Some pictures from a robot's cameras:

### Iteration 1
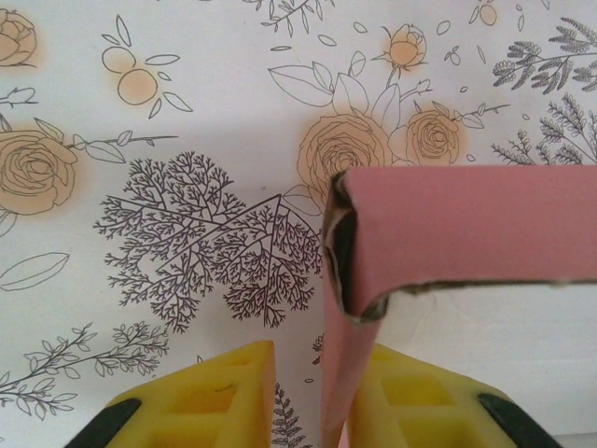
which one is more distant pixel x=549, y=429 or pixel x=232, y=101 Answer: Pixel x=549, y=429
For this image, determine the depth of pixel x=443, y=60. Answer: 15.4 centimetres
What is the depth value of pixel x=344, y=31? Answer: 14.1 centimetres

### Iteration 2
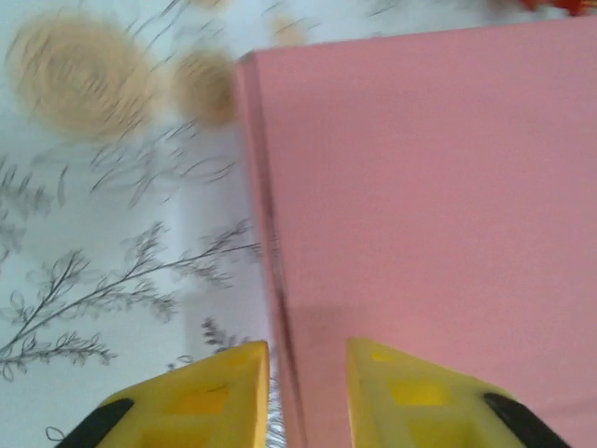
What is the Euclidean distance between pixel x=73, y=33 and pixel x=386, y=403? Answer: 13.7 centimetres

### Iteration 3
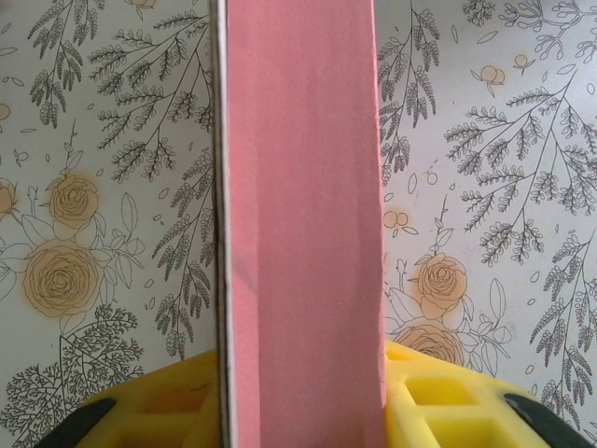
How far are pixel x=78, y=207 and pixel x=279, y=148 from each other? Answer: 17.5 centimetres
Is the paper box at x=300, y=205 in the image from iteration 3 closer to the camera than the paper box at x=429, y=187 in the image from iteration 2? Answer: Yes
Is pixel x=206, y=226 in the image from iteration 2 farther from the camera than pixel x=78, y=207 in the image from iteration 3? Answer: No

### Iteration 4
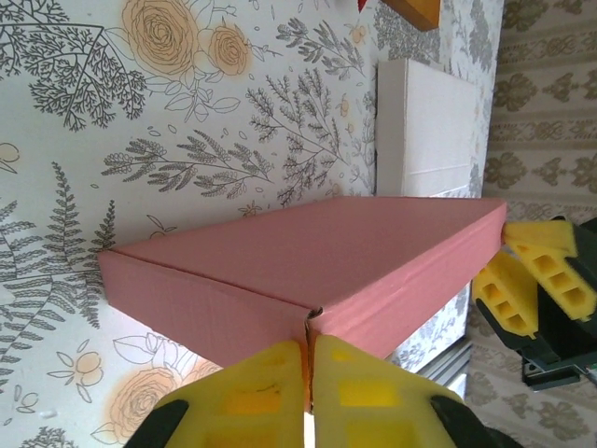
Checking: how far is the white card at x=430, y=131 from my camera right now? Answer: 36.5 centimetres
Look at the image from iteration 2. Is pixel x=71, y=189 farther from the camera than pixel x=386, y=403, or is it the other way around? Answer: Pixel x=71, y=189
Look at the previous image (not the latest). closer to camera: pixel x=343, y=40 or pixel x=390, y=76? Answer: Pixel x=343, y=40
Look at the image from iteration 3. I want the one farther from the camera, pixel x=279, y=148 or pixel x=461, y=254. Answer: Pixel x=461, y=254
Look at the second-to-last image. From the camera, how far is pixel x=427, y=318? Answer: 18.9 centimetres
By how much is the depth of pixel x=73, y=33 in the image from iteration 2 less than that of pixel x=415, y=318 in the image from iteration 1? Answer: 3.2 centimetres
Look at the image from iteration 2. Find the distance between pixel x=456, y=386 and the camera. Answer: 6.6 centimetres
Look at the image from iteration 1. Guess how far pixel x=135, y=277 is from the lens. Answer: 11.9 centimetres
